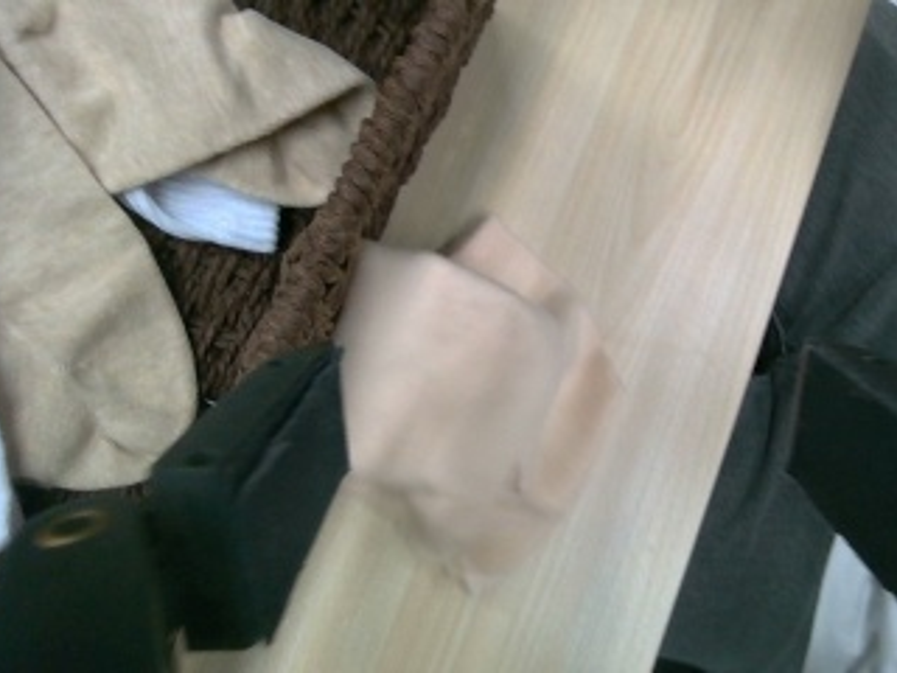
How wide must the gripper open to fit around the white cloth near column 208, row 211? I'd estimate 0.020 m.
